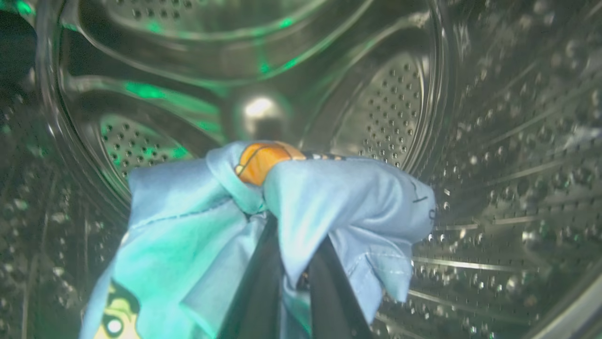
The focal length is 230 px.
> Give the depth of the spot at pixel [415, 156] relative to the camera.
It's about 32.9 cm away.
